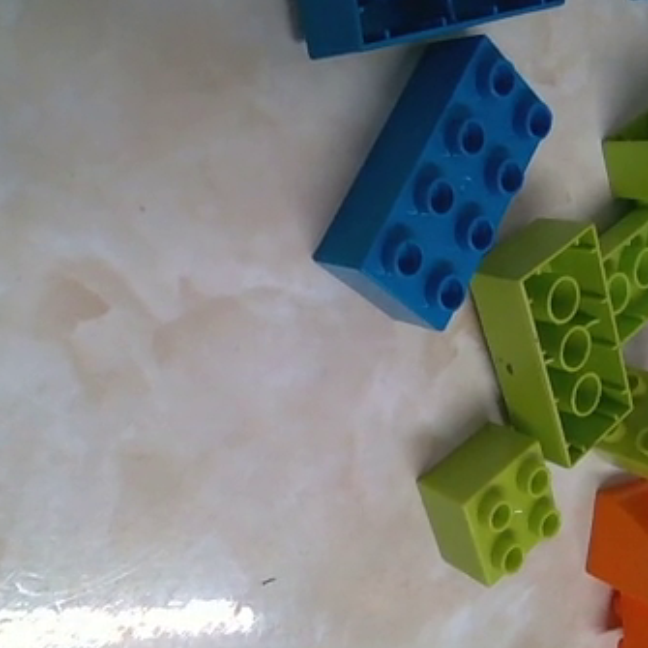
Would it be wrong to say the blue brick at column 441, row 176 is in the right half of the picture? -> no
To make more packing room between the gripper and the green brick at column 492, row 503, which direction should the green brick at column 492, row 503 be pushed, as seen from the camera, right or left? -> right
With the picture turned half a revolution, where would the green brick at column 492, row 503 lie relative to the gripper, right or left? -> left
